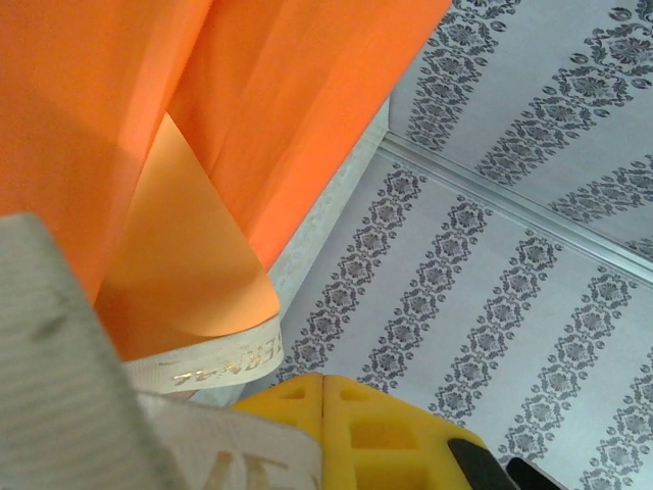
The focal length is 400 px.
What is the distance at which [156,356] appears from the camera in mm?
114

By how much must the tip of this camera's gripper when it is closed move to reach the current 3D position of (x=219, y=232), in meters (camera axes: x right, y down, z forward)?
(-0.030, -0.039, 0.025)

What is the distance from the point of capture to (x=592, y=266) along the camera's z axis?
69.7cm

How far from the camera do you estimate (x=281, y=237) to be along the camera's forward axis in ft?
0.449

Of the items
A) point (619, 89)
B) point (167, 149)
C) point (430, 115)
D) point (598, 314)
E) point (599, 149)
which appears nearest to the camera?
point (167, 149)

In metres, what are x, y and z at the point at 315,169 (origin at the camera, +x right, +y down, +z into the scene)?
(-0.001, -0.026, 0.135)

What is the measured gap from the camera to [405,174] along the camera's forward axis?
75.3 centimetres

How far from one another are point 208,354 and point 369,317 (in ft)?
2.095

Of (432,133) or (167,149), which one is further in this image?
(432,133)

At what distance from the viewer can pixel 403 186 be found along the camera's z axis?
75.2 centimetres

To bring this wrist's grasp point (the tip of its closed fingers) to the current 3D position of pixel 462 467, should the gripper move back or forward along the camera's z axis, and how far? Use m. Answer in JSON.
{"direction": "back", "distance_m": 0.038}

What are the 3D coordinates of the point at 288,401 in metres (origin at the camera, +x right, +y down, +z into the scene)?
(-0.006, 0.029, 0.076)

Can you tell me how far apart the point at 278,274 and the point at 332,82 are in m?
0.403

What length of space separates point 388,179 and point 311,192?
25.20 inches

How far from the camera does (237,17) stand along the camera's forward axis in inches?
4.27

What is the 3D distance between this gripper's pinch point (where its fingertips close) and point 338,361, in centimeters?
67.2

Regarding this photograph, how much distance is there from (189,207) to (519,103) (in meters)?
0.466

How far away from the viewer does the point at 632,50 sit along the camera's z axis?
1.054ft

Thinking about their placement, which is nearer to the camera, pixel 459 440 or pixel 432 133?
pixel 459 440

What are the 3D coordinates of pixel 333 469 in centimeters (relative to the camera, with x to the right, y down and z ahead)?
(0.2, 3.1, 5.6)

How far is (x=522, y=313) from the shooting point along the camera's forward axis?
27.88 inches

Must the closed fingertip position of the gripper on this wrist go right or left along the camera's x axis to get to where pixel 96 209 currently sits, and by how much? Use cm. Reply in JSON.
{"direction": "left", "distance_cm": 4.8}

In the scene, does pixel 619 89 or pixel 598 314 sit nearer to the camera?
pixel 619 89

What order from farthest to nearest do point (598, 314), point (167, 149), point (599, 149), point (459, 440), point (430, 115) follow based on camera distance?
point (598, 314) → point (430, 115) → point (599, 149) → point (167, 149) → point (459, 440)

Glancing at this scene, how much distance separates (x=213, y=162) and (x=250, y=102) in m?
0.020

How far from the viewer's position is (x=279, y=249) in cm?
14.0

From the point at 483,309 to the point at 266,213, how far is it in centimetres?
67.9
